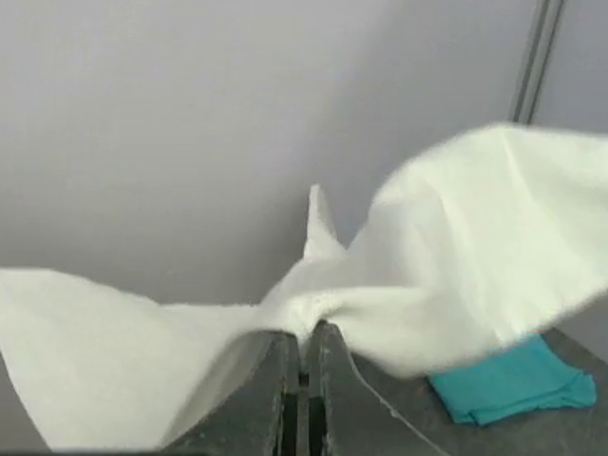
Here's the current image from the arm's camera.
- farther object (the surface at (10, 213) | the surface at (359, 129)): the surface at (359, 129)
- closer to viewer the surface at (455, 108) vs the surface at (156, 192): the surface at (156, 192)
- estimated 3D distance, the surface at (169, 106) to the surface at (83, 129): 89 millimeters
- the surface at (169, 106) z-depth: 659 millimeters
- distance from camera to the surface at (179, 171): 702 millimeters
- the surface at (179, 171) → the surface at (10, 213) length: 175 millimeters
- depth of the surface at (83, 129): 617 millimeters
- the surface at (359, 129) / the surface at (455, 108) distance: 175 millimeters
